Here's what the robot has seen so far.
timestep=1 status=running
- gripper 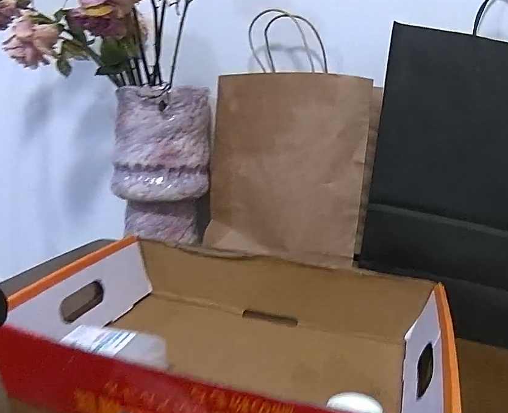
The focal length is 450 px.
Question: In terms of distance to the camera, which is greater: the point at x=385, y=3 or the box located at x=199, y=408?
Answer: the point at x=385, y=3

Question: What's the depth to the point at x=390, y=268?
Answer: 0.467 m

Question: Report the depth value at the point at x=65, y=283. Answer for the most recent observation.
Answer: 0.379 m

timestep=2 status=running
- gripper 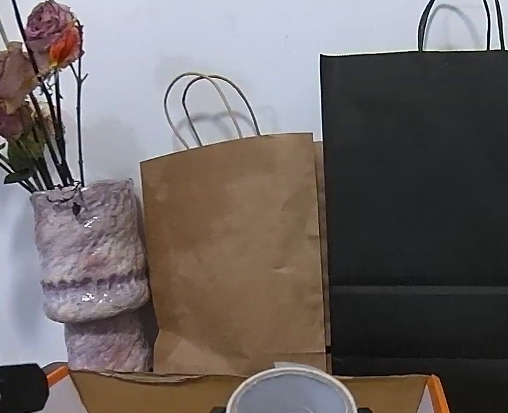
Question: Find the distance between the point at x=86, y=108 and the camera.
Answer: 0.582 m

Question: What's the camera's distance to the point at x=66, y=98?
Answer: 0.580 m

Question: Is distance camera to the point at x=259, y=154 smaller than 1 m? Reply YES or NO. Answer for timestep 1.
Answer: YES

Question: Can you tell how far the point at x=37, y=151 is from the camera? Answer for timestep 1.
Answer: 0.799 m

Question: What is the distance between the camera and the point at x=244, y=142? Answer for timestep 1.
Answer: 0.576 m

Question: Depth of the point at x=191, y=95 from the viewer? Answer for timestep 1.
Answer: 0.556 m

